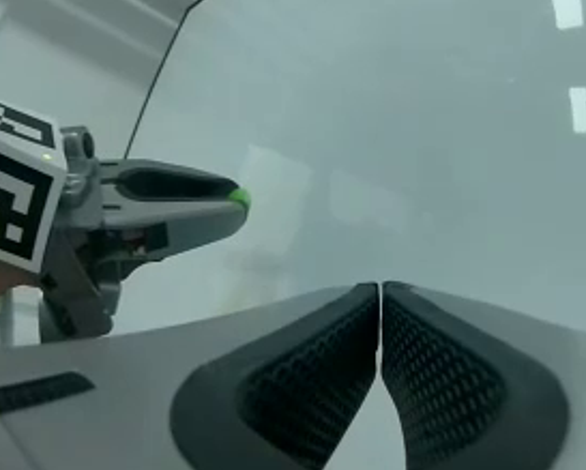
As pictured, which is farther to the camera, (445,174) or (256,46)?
(256,46)

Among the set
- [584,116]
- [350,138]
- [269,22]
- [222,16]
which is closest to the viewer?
[584,116]

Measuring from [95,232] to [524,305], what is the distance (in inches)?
9.91

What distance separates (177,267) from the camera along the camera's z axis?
45.9 centimetres

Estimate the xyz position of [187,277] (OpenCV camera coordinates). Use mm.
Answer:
(-130, 56, 431)

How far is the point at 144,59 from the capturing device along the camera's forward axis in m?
1.33

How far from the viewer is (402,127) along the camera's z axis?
0.22 m

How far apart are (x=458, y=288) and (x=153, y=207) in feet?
0.64

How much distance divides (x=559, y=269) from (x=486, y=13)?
18.7 cm

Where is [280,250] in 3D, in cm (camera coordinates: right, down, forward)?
(-1.1, 1.3, 30.4)

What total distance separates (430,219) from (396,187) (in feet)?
0.12

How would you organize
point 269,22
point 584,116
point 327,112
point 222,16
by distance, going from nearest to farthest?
1. point 584,116
2. point 327,112
3. point 269,22
4. point 222,16

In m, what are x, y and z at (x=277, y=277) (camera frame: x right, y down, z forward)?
(-0.013, 0.037, 0.301)

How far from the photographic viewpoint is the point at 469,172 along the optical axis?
179 millimetres

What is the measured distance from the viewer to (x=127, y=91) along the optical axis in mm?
1336

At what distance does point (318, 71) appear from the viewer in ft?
1.00

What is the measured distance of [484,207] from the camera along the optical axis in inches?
6.74

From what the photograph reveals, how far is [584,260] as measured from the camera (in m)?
0.13

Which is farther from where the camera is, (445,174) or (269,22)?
(269,22)

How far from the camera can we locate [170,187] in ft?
0.90

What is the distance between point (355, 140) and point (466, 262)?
0.13 m

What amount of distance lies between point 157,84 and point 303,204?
0.72 meters
